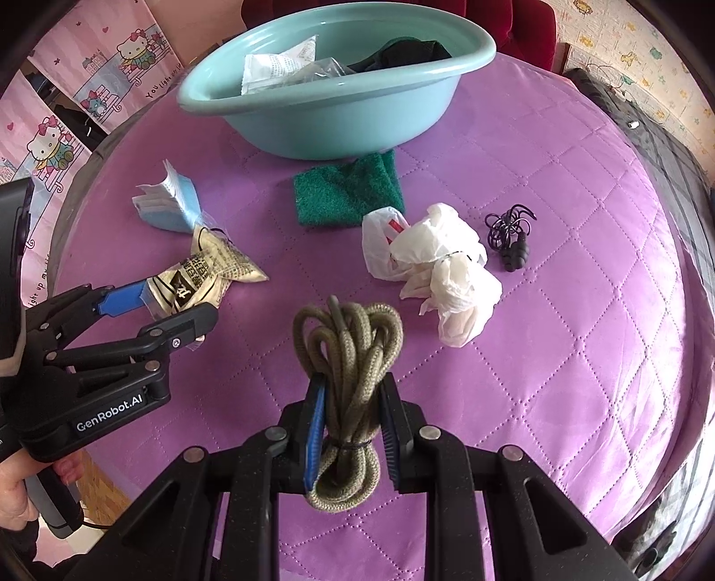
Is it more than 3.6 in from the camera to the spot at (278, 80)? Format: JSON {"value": true}
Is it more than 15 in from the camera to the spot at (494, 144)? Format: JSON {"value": false}
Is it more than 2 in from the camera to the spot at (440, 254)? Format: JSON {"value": true}
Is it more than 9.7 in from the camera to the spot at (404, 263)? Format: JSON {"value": false}
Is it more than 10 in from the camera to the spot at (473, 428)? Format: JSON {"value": false}
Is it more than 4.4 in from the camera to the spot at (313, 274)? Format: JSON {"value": true}
